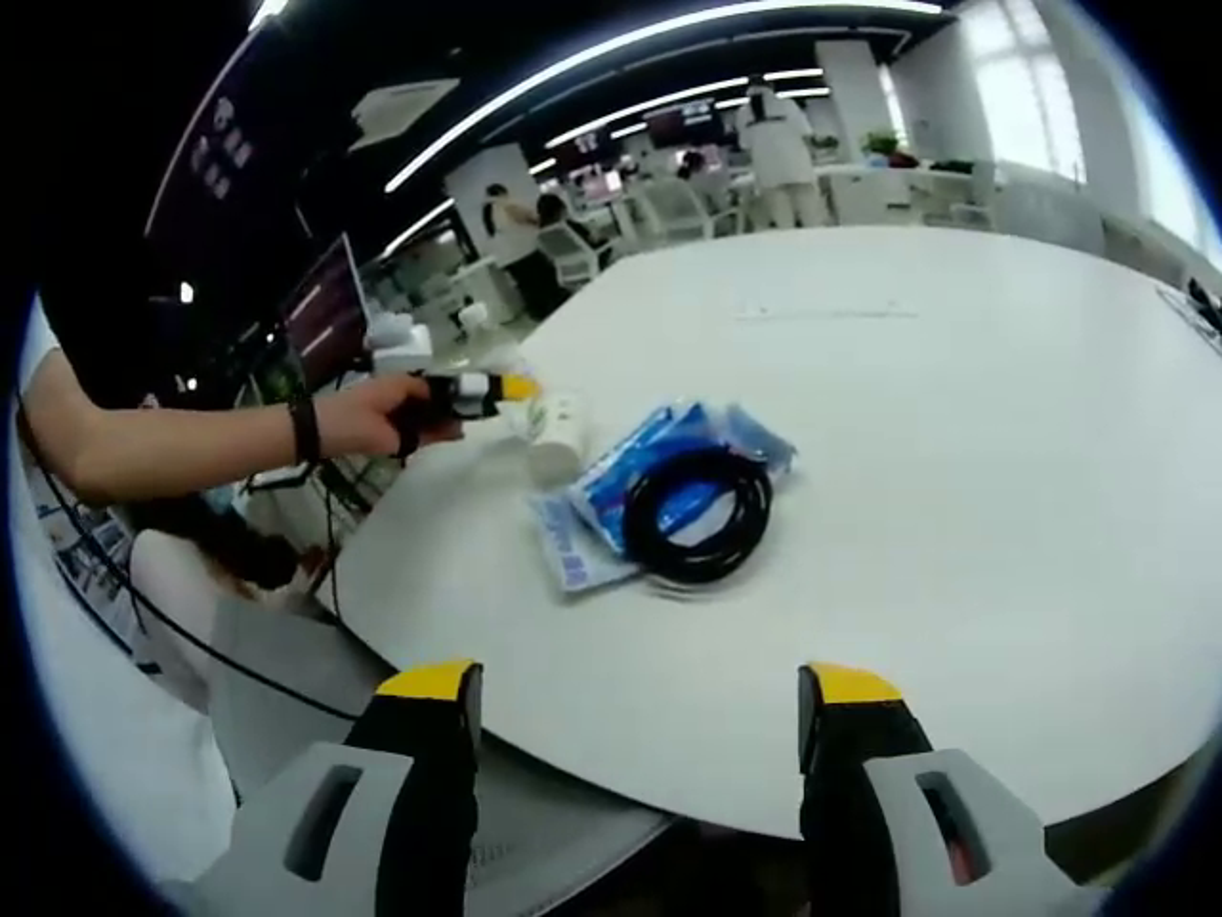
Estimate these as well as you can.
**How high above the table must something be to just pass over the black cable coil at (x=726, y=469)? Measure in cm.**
3.1

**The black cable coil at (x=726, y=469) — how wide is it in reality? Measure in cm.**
10.4

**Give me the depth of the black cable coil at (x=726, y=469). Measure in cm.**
30.7

